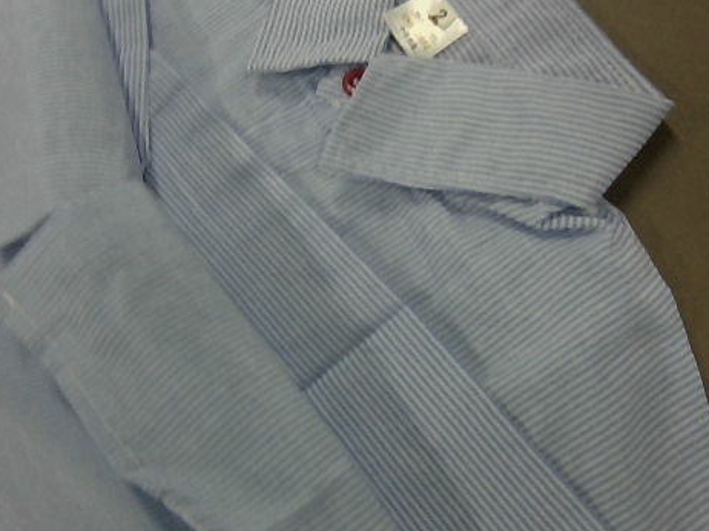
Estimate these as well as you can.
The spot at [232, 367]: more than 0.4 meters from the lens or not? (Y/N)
N.
